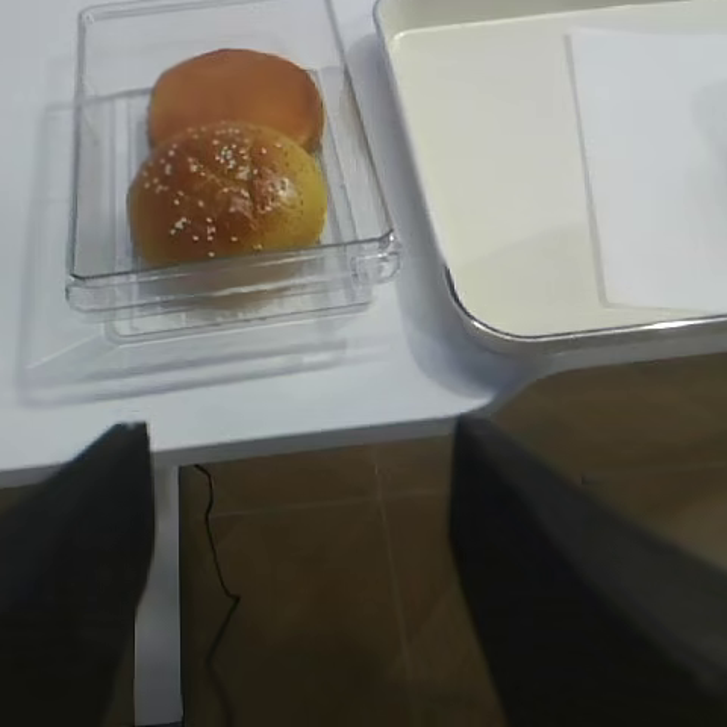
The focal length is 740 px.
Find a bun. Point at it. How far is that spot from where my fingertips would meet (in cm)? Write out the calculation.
Where the fingertips would meet: at (299, 499), depth: about 12.1 cm
Bun: at (249, 87), depth: about 39.1 cm
Forward = object depth - fingertip depth = 39.1 - 12.1 = 27.0 cm
Right of the fingertips: about -2.4 cm
Down from the fingertips: about -15.5 cm
Total distance = sqrt(forward^2 + right^2 + down^2) = sqrt(27.0^2 + (-2.4)^2 + (-15.5)^2) = 31.2 cm
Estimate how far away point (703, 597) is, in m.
0.07
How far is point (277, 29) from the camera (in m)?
0.46
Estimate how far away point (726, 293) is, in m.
0.33
